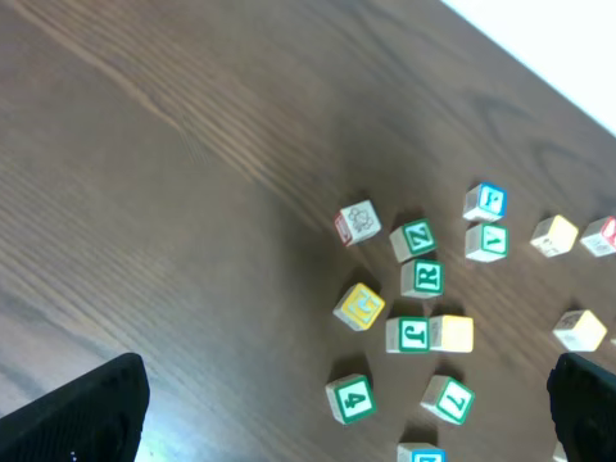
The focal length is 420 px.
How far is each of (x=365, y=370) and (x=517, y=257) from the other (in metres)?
0.208

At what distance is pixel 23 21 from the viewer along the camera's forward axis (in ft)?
1.333

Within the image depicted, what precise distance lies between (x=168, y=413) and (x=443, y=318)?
0.794 ft

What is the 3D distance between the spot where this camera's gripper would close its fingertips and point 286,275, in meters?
0.290

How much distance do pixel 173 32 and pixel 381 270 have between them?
0.316 meters

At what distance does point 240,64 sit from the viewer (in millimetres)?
435

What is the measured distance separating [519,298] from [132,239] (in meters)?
0.378

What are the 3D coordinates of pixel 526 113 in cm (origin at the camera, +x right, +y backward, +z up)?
(26.9, -48.8, 14.4)

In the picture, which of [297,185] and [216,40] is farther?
[216,40]

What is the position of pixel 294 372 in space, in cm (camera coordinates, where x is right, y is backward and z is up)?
(-1.1, -36.2, -12.2)

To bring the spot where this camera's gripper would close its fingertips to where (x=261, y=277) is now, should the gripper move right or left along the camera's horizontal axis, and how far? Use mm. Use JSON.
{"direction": "left", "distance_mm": 49}

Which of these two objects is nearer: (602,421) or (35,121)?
(602,421)

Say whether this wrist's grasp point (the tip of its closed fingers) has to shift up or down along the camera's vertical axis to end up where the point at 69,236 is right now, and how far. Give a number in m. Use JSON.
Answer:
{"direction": "up", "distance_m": 0.029}

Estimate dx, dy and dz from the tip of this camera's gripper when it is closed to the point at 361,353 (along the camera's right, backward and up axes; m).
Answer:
(0.041, -0.281, -0.077)

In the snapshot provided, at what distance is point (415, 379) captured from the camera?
0.378 meters

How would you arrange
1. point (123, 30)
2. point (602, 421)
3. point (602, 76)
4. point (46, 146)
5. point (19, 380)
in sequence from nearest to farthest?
point (602, 421)
point (19, 380)
point (46, 146)
point (123, 30)
point (602, 76)

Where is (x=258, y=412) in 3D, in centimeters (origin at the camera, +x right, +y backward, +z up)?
(-4.0, -34.9, -15.0)

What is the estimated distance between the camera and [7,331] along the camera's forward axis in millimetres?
335

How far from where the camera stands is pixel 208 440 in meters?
0.338

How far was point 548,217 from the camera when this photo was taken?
45.2cm

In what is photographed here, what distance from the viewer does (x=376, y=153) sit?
1.426 feet

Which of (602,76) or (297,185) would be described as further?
(602,76)

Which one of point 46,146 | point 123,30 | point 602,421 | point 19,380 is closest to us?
point 602,421

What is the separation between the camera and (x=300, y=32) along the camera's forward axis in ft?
1.506

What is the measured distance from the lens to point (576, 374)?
0.081 meters

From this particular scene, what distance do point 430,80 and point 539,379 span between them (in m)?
0.346

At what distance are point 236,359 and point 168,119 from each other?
22.9 cm
